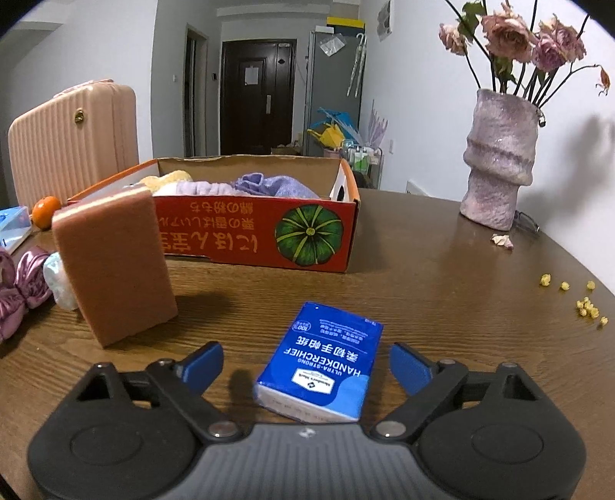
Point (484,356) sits 18.4 cm from the camera.
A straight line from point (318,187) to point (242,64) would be 459.2 cm long.
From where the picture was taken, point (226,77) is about 362.7 cm away.
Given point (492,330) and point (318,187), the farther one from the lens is point (318,187).
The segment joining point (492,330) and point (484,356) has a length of 3.8 cm.
